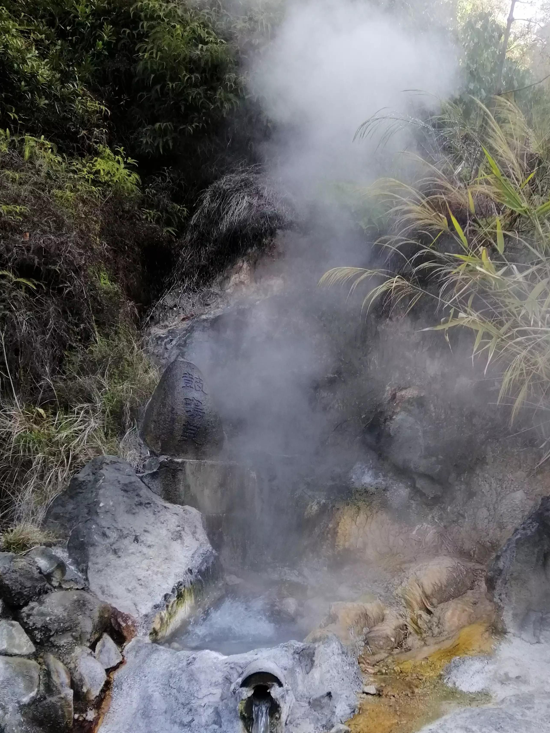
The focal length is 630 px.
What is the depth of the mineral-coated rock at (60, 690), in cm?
256.8
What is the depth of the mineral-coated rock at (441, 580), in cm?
311.5
